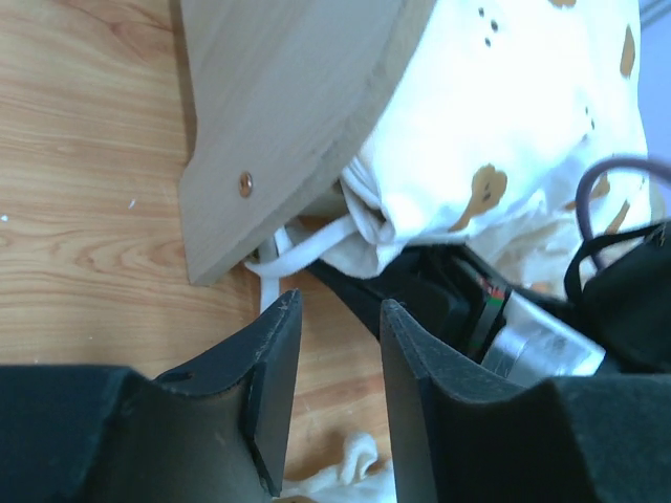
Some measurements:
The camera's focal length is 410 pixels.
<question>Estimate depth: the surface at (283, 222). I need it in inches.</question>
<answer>Its depth is about 7.4 in.</answer>
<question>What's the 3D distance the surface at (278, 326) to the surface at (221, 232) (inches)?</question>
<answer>Around 4.9 in, point to point.</answer>
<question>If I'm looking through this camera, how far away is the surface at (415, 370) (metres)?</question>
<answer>Depth: 0.082 m.</answer>
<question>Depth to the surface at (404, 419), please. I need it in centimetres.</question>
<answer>Close to 8.6 cm.</answer>
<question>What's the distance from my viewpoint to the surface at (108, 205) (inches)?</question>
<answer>Somewhere near 9.8 in.</answer>
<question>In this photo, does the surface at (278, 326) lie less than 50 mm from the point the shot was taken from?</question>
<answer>no</answer>
